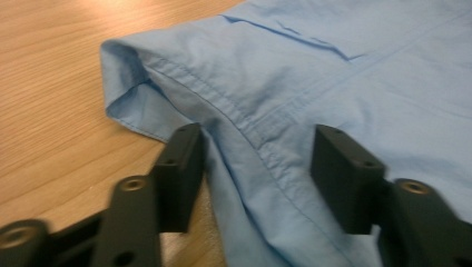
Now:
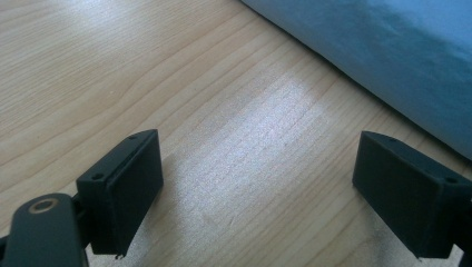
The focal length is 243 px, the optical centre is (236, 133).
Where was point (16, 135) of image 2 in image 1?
[51, 157]
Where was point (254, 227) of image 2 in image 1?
out of view
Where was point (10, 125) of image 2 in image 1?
[47, 145]
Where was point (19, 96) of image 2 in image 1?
[57, 115]
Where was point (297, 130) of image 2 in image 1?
hidden
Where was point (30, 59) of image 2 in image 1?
[71, 78]
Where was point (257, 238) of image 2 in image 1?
out of view
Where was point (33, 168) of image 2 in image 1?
[66, 195]
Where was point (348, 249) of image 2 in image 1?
out of view
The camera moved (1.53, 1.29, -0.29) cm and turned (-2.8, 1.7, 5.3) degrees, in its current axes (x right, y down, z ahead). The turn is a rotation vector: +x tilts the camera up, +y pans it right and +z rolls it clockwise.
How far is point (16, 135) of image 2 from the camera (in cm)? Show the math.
Match in image 1: (51, 157)
Lens distortion: small
Corrected for the turn = (51, 157) rotated by (2.8, -1.7, -5.3) degrees = (43, 163)
Parallax in y = 163 − 135 = 28 px
Pixels from centre = 163 − 133 = 30 px
Depth = (focal length × move down − pixels from centre × move ahead) / parallax = (243 × 1.29 − 30 × (-0.29)) / 28 = (313.47 − (-8.7)) / 28 = 322.17 / 28 = 11.5 cm
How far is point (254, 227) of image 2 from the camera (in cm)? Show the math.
Match in image 1: out of view, so can't triangulate
Depth by eye ≈ 9.4 cm
